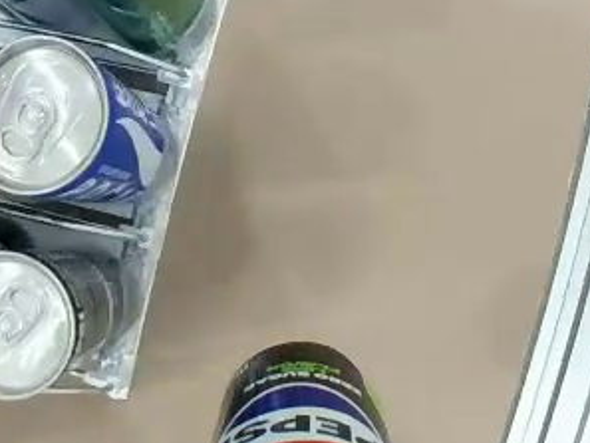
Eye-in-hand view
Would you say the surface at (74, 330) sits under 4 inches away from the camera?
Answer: No.
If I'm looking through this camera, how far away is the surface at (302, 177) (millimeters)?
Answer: Around 365 millimeters.
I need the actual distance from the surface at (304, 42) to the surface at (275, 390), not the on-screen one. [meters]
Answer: Around 0.240 meters.
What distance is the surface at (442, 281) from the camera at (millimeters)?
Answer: Around 366 millimeters.
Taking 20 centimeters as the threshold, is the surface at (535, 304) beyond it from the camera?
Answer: Yes.
